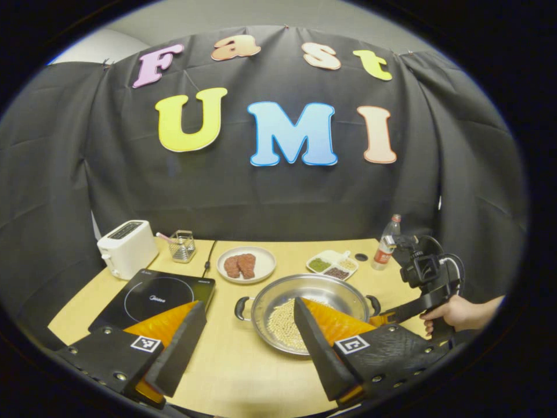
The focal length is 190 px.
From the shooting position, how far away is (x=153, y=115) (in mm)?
643

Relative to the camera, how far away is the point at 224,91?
2.120 feet

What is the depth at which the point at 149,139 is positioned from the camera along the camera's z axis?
682 millimetres

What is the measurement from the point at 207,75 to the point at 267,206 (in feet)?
2.577

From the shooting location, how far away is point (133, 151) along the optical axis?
0.688 meters

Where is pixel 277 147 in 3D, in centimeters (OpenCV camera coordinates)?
(0.3, -30.1, 75.8)

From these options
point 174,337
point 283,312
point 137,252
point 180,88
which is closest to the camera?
point 174,337

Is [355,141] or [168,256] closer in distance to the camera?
[168,256]

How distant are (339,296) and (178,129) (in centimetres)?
97.2

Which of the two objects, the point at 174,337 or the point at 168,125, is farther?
the point at 168,125

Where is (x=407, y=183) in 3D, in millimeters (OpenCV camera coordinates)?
(722, -160, 841)

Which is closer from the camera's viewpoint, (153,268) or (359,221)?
(153,268)

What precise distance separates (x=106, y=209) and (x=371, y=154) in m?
1.519

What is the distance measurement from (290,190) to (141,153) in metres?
0.768

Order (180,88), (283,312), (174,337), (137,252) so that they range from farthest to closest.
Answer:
(180,88)
(137,252)
(283,312)
(174,337)

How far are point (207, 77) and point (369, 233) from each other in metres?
1.209

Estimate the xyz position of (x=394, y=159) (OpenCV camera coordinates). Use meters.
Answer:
(0.614, -0.289, 0.794)

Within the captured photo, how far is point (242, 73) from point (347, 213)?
2.977ft

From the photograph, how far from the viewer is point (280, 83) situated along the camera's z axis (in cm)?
65.7

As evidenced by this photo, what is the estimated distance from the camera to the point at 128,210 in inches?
31.01

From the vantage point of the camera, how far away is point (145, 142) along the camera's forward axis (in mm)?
684

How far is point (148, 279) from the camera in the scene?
0.452m

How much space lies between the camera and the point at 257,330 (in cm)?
32.1
